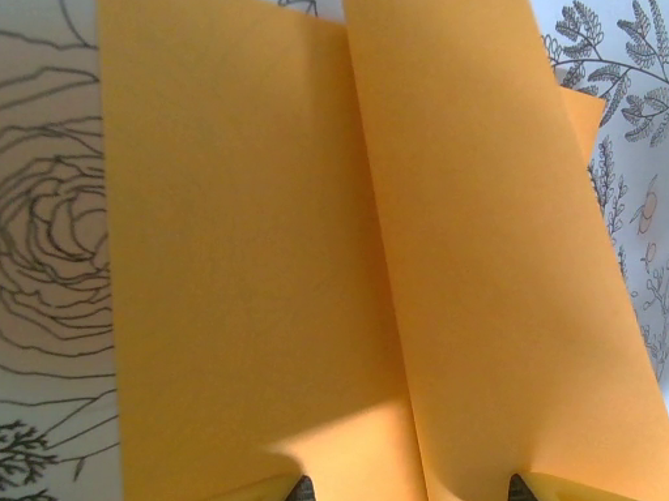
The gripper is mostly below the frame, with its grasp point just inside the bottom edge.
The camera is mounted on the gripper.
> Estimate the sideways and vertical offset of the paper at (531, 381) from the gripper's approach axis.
right: 2.1 centimeters, up: 2.1 centimeters
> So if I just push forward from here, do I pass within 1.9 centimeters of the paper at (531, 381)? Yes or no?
no
